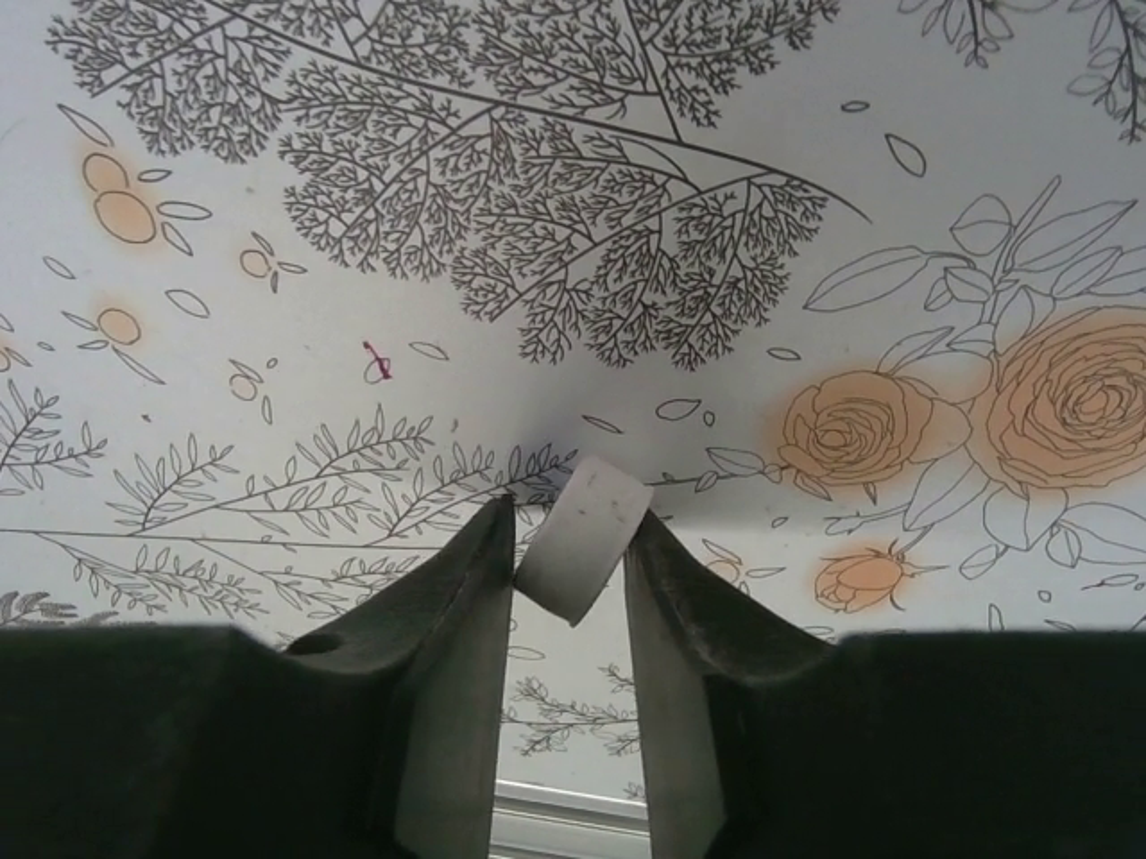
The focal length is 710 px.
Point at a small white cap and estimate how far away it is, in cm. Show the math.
Pixel: (588, 501)
Edge pixels: (540, 607), (623, 473)
Size in pixels = sqrt((623 - 540)^2 + (607 - 473)^2) = 158 px
Real size ≈ 3.0 cm
Distance from the camera = focal length * real size / size in pixels = 710 * 3.0 / 158 = 13.5 cm
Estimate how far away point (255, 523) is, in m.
0.17
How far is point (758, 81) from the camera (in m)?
0.10
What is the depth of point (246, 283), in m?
0.13
